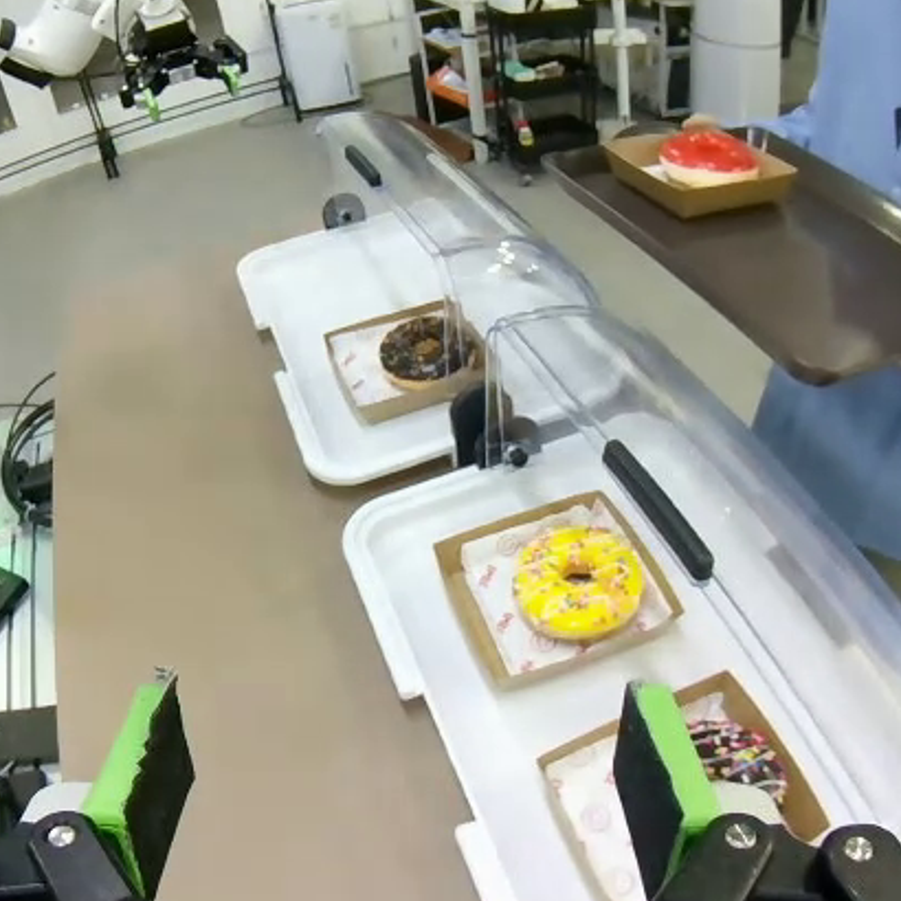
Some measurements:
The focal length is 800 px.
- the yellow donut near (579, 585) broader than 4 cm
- Yep
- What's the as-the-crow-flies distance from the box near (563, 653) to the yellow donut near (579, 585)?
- 4.9 cm or so.
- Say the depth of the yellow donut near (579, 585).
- Somewhere near 54.0 cm.
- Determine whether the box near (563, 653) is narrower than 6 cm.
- Nope
